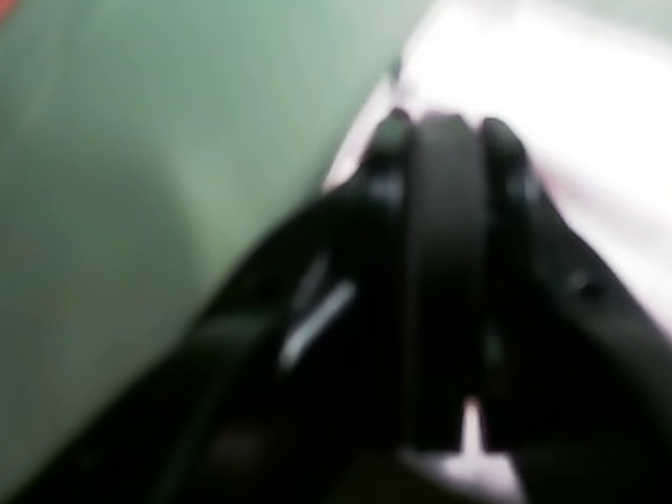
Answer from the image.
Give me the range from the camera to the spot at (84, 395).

~31.1 cm

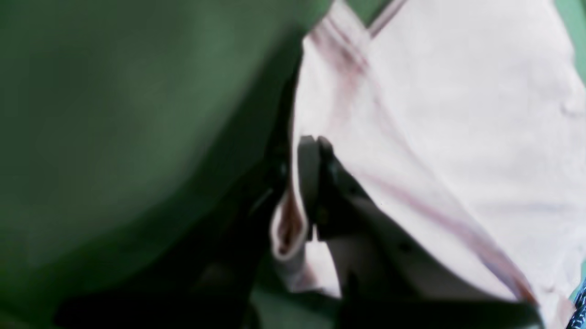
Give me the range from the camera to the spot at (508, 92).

~20.0 cm

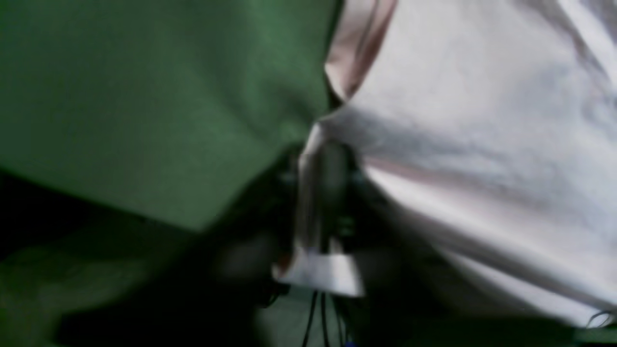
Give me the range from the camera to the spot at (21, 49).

~8.0 cm

